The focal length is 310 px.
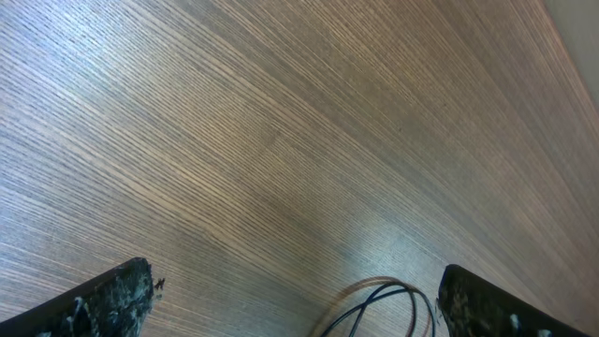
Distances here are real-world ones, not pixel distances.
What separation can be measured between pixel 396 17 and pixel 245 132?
162 mm

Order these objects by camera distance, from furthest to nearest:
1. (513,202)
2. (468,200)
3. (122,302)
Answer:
(513,202)
(468,200)
(122,302)

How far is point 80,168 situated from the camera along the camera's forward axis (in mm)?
196

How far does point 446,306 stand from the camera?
9.2 cm

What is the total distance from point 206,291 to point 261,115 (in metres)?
0.147

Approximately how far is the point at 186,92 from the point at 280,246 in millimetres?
143

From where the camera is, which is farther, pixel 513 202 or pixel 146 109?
pixel 513 202

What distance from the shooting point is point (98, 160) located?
19.9 centimetres

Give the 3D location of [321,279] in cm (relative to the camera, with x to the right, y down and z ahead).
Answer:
(2.0, 10.2, 28.1)

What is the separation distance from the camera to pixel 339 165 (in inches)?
10.41

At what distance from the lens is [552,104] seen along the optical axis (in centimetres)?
35.1

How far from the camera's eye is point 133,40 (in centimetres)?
19.3

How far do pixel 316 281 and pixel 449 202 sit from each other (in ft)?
0.537

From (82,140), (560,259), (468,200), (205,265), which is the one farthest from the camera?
(560,259)

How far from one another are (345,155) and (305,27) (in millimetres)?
108

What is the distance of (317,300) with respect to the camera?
0.284m

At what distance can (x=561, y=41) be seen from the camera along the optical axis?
336mm

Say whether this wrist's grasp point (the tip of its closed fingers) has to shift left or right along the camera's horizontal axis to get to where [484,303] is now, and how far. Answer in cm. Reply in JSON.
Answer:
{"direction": "right", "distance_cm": 4.6}

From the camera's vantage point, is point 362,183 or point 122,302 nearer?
point 122,302

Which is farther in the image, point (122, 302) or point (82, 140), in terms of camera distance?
point (82, 140)

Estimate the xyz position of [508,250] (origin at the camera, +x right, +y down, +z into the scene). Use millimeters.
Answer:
(259, 101, 374)

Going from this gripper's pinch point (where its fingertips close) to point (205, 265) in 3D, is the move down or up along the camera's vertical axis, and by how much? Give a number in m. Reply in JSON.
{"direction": "down", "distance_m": 0.042}

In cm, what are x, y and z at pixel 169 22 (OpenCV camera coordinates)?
(-8.6, -9.7, 19.8)

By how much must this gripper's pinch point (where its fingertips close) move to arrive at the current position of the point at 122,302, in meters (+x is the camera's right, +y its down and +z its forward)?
(-0.046, 0.002, -0.015)

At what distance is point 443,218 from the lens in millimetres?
322

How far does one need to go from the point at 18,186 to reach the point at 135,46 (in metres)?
0.113

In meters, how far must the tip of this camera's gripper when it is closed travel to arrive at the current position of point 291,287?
0.190
